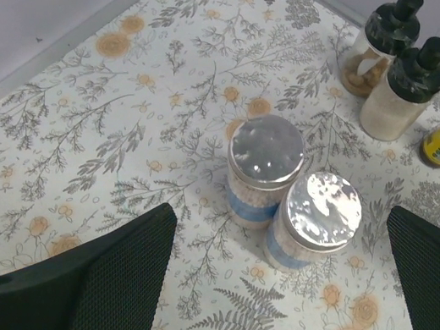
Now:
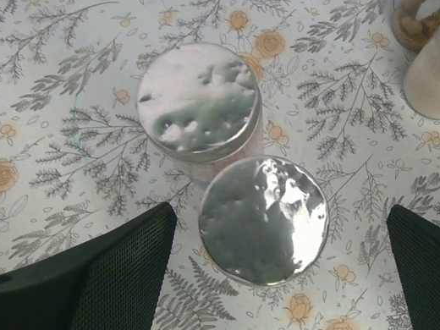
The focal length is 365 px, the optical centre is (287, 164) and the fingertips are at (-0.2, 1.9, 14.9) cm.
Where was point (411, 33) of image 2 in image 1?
[357, 84]
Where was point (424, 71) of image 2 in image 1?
[375, 109]
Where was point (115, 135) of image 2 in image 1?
[157, 197]
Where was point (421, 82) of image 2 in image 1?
[374, 117]
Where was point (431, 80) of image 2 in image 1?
[381, 115]
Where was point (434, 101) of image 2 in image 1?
[385, 128]
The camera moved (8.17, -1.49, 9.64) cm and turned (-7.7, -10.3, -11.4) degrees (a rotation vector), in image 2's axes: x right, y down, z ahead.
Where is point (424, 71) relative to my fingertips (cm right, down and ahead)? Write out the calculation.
Same point in image 1: (375, 109)
Lens distortion: small
Corrected for the turn = (375, 109) rotated by (7.7, 10.3, 11.4) degrees = (467, 80)
Disparity in x = 467 - 424 = 43 px
Pixels from centre = 467 - 287 = 180 px
Depth = (focal length * move right - pixels from centre * move ahead) / disparity = (365 * 8.17 - 180 * 9.64) / 43 = (2982.05 - 1735.2) / 43 = 1246.85 / 43 = 29.0 cm
Right of the camera = (x - centre x) * depth / focal length = (424 - 287) * 29.0 / 365 = 10.9 cm
Down from the camera = (y - centre y) * depth / focal length = (71 - 164) * 29.0 / 365 = -7.4 cm
From the fingertips = (right, down, depth) - fingertips = (10.9, -7.4, 29.0) - (-0.2, 1.9, 14.9) = (11.1, -9.3, 14.1) cm
Would the fingertips close on that exact spot? no
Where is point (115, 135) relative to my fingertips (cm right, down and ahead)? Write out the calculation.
Same point in image 1: (157, 197)
Lens distortion: small
Corrected for the turn = (157, 197) rotated by (7.7, 10.3, 11.4) degrees = (228, 129)
Disparity in x = 228 - 115 = 113 px
Pixels from centre = 228 - 287 = -59 px
Depth = (focal length * move right - pixels from centre * move ahead) / disparity = (365 * 8.17 - (-59) * 9.64) / 113 = (2982.05 - (-568.76)) / 113 = 3550.81 / 113 = 31.4 cm
Right of the camera = (x - centre x) * depth / focal length = (115 - 287) * 31.4 / 365 = -14.8 cm
Down from the camera = (y - centre y) * depth / focal length = (135 - 164) * 31.4 / 365 = -2.5 cm
From the fingertips = (right, down, depth) - fingertips = (-14.8, -2.5, 31.4) - (-0.2, 1.9, 14.9) = (-14.6, -4.4, 16.5) cm
Would the fingertips close on that exact spot? no
